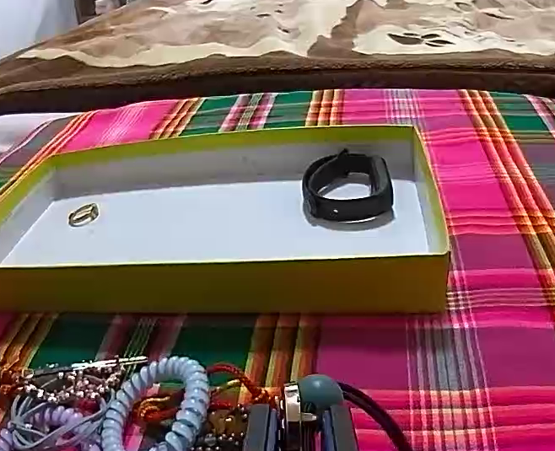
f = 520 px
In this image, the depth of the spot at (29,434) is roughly 18.0 cm.
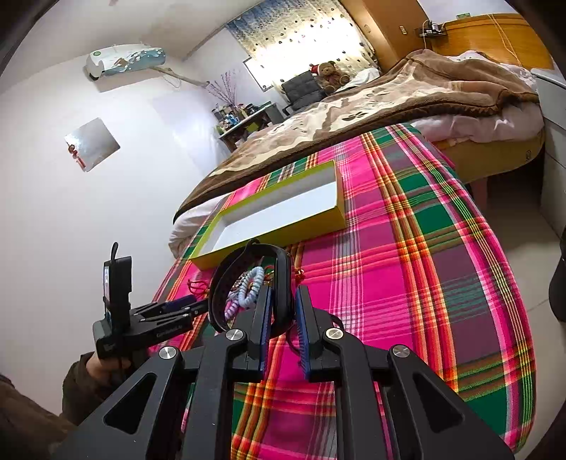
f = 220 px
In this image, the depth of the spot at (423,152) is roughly 27.0 cm.
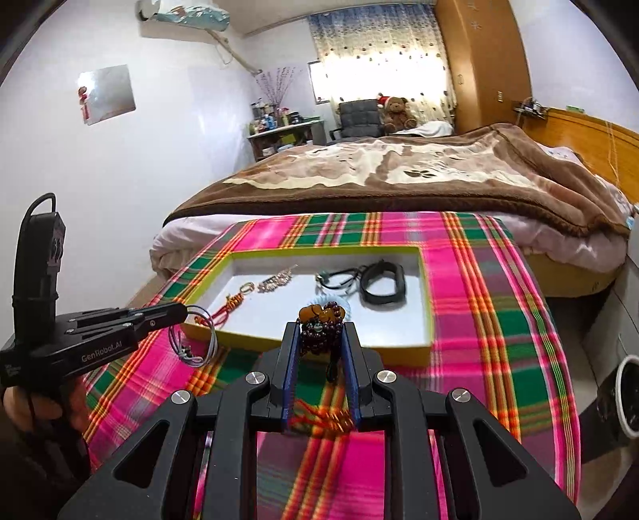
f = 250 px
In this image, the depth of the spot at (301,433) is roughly 16.2 cm.
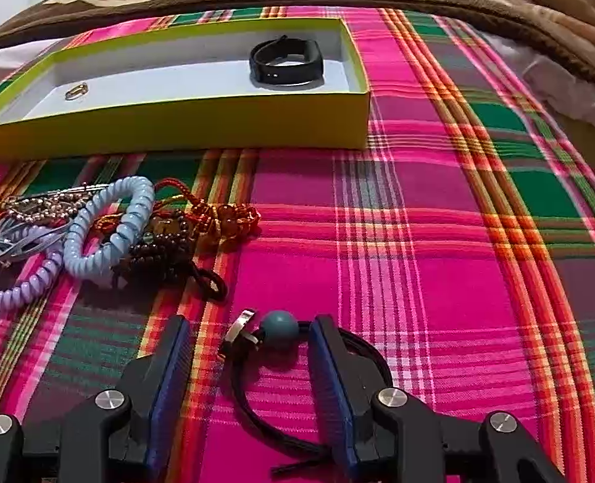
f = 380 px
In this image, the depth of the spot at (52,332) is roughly 12.5 cm.
